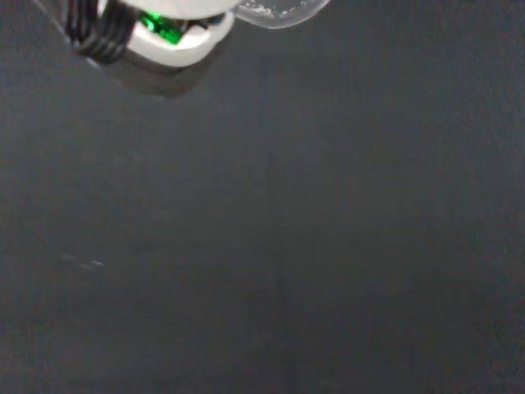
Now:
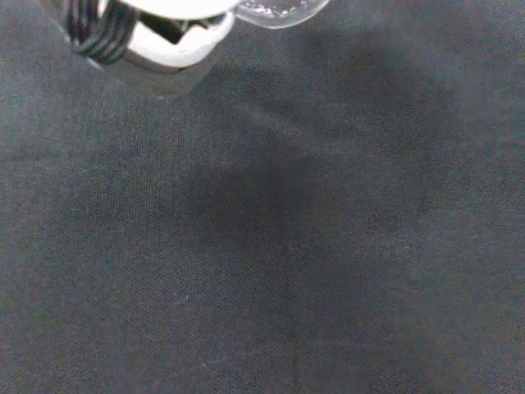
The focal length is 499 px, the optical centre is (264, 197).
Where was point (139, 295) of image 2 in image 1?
[208, 315]
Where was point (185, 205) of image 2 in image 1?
[230, 268]
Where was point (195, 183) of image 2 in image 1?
[235, 255]
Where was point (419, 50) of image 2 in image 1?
[358, 179]
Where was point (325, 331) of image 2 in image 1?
[304, 334]
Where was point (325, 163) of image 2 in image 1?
[304, 245]
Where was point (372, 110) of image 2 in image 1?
[331, 214]
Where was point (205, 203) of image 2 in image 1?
[241, 266]
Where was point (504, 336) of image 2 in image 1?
[397, 339]
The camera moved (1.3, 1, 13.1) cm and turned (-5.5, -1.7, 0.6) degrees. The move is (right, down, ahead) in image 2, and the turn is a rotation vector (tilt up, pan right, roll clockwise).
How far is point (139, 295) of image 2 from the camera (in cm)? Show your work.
Match in image 1: (208, 315)
Lens distortion: small
With the camera's turn undone = (208, 315) rotated by (5.5, 1.7, -0.6) degrees = (225, 266)
Disparity in x = 225 − 139 = 86 px
Pixels from centre = 225 − 264 = -39 px
Depth = (focal length × move right − pixels from centre × move ahead) ÷ disparity = (499 × 1.3 − (-39) × 13.1) ÷ 86 = (648.7 − (-510.9)) ÷ 86 = 1159.6 ÷ 86 = 13.5 cm
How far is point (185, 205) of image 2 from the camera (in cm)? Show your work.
Match in image 1: (230, 268)
Lens distortion: small
With the camera's turn undone = (230, 268) rotated by (5.5, 1.7, -0.6) degrees = (246, 220)
Disparity in x = 246 − 185 = 61 px
Pixels from centre = 246 − 264 = -18 px
Depth = (focal length × move right − pixels from centre × move ahead) ÷ disparity = (499 × 1.3 − (-18) × 13.1) ÷ 61 = (648.7 − (-235.8)) ÷ 61 = 884.5 ÷ 61 = 14.5 cm
